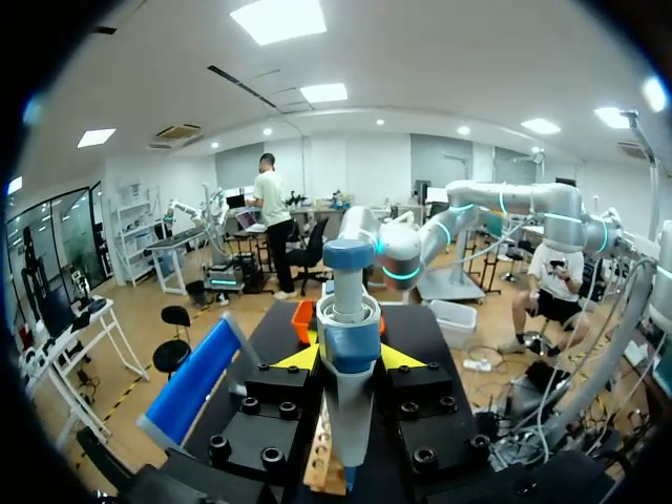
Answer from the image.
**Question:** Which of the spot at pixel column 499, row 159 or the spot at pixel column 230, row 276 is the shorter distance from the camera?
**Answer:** the spot at pixel column 230, row 276

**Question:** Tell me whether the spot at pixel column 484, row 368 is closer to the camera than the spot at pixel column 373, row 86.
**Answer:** yes

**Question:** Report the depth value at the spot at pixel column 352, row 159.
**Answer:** 4.92 m

